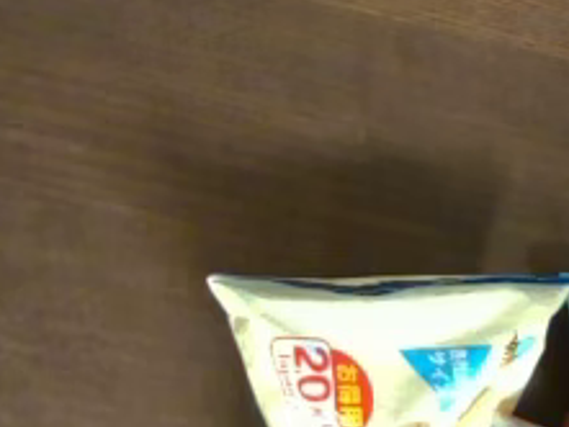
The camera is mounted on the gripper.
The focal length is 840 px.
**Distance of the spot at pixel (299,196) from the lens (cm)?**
Approx. 34.9 cm.

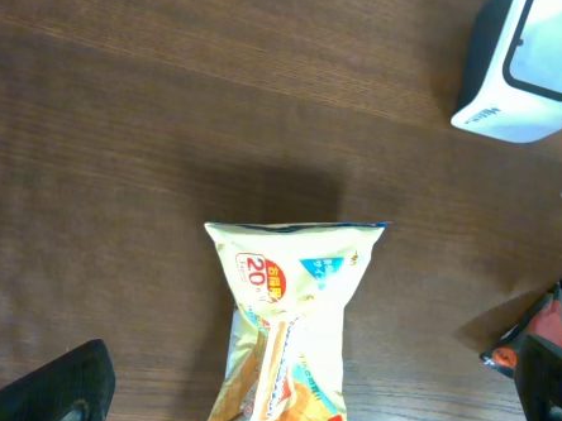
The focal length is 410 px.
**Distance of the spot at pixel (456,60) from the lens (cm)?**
Approx. 37.1 cm.

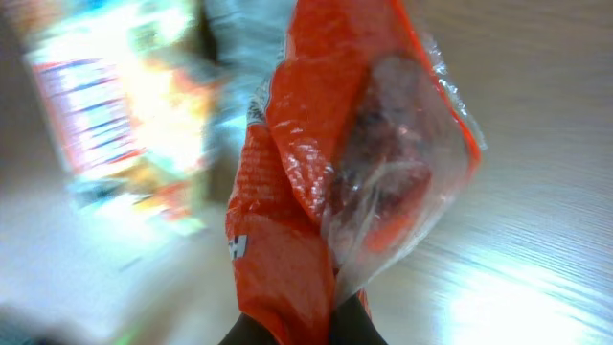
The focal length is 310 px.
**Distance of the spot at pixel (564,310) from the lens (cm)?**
Approx. 22.7 cm.

